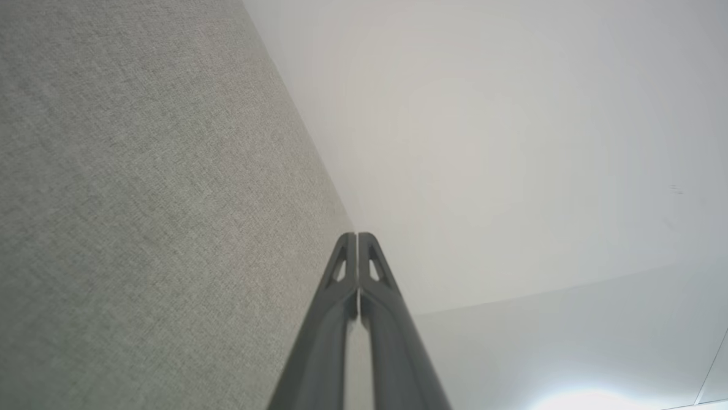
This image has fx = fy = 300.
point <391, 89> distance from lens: 0.529 m.
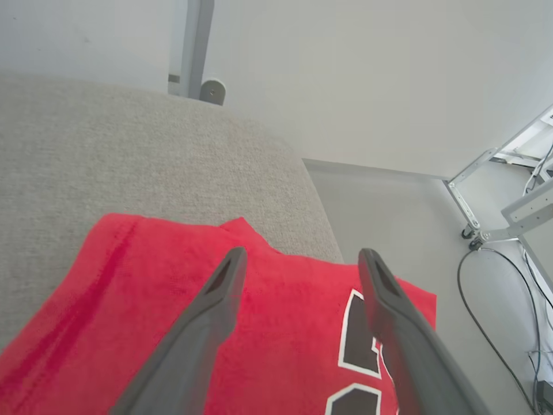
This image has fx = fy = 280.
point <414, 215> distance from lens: 0.980 m.
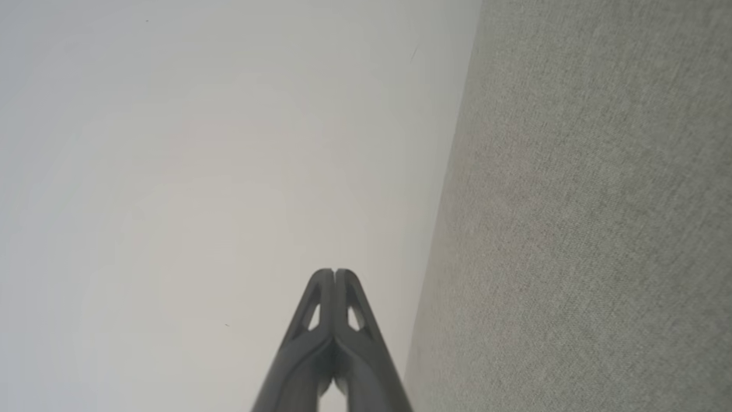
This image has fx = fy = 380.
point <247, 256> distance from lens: 0.553 m.
